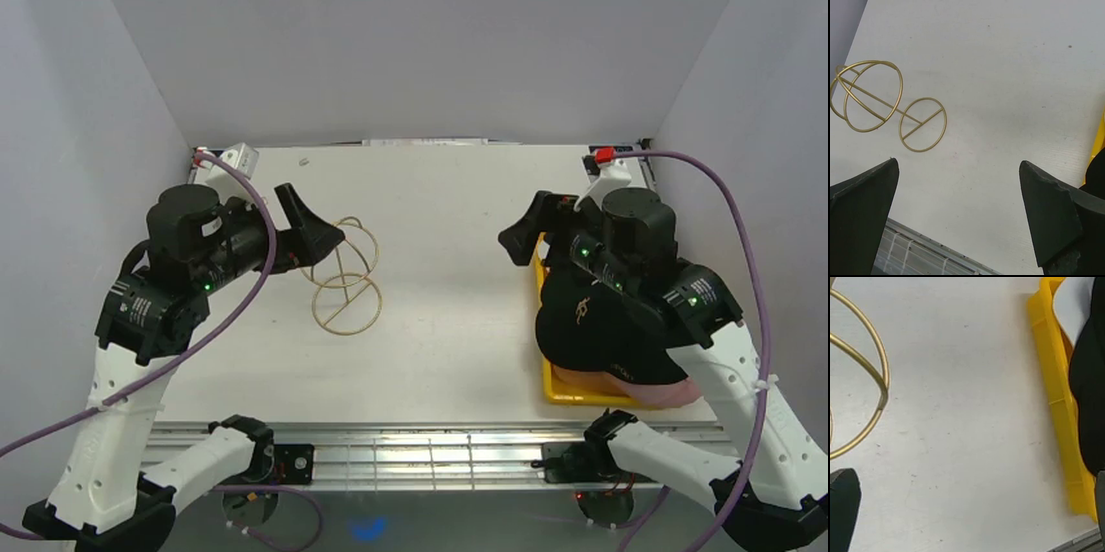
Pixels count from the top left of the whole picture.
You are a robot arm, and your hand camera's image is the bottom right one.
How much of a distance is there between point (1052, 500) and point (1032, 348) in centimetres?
23.6

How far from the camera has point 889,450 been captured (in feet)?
1.723

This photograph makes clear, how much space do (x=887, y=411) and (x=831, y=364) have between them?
0.277ft

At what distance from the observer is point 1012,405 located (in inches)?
24.93

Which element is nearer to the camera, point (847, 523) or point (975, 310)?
point (847, 523)

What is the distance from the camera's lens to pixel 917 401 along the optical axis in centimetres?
55.8

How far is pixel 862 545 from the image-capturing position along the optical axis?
0.486m

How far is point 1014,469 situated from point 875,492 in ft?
0.667

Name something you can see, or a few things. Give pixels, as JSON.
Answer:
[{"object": "yellow plastic mesh tray", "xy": [1057, 384]}]

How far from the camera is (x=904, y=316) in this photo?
0.575 metres

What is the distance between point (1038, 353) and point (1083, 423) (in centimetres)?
14.5

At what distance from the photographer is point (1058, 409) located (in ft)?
2.112

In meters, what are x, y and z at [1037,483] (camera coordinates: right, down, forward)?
(0.103, 0.101, 0.628)

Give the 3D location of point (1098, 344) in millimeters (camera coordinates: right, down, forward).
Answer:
(192, -102, 624)

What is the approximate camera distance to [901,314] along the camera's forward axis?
1.879ft

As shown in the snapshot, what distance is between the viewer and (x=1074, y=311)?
24.74 inches

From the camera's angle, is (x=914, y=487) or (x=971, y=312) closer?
(x=914, y=487)

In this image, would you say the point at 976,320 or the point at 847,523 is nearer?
the point at 847,523
